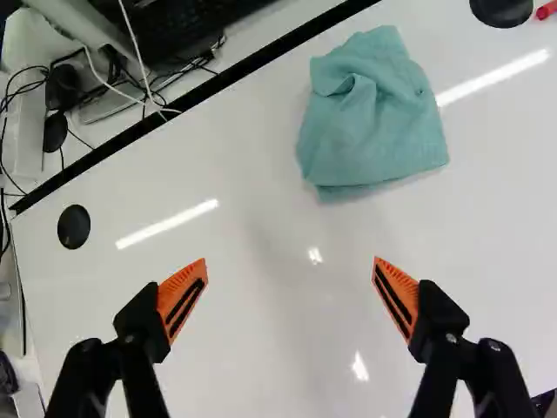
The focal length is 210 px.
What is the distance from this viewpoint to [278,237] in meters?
0.324

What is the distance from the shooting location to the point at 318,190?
317 mm

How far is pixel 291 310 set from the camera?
0.310 metres

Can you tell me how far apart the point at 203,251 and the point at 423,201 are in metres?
0.344

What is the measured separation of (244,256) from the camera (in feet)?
1.089

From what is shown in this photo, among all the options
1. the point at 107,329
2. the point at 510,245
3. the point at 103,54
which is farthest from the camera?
the point at 107,329

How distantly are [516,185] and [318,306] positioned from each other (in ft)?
1.023

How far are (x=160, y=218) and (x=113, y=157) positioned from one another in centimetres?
16.7

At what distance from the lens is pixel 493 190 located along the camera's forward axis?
0.891 ft

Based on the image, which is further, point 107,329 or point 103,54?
point 107,329

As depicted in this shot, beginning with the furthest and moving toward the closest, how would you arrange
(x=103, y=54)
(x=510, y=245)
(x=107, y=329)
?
(x=107, y=329) > (x=103, y=54) > (x=510, y=245)

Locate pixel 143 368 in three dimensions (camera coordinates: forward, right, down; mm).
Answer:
(91, -63, 68)

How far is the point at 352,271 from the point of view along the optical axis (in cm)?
29.8

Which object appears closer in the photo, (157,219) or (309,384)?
(309,384)

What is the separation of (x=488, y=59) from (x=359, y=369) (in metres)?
0.477

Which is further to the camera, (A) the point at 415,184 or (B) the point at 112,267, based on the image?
(B) the point at 112,267

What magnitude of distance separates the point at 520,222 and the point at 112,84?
2.156ft

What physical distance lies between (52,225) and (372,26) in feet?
2.312

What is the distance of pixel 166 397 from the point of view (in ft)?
1.103

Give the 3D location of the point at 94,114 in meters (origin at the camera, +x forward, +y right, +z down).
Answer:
(0.400, -0.376, -0.200)

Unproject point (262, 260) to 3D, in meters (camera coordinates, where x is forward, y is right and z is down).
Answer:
(0.325, -0.037, 0.070)

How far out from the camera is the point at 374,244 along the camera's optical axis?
0.295m

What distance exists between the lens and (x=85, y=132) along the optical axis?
41.2 cm
